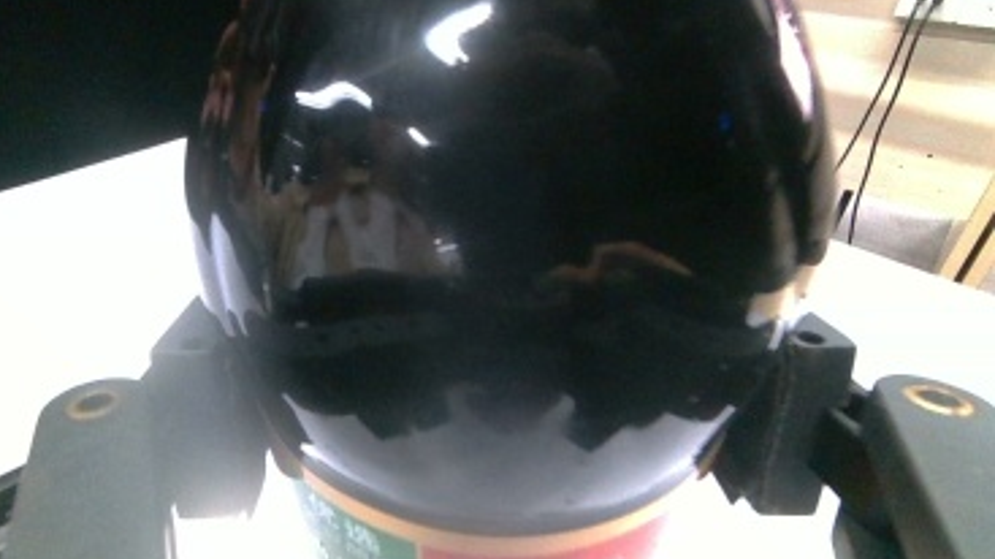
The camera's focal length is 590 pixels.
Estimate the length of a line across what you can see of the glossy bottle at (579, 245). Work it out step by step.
Physical span ~ 7.4 cm
Edge pixels: (199, 245), (822, 245)
Span in the image = 822 - 199 = 623 px
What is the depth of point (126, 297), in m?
0.308
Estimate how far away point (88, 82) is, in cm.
44.6
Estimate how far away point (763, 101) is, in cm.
5.6
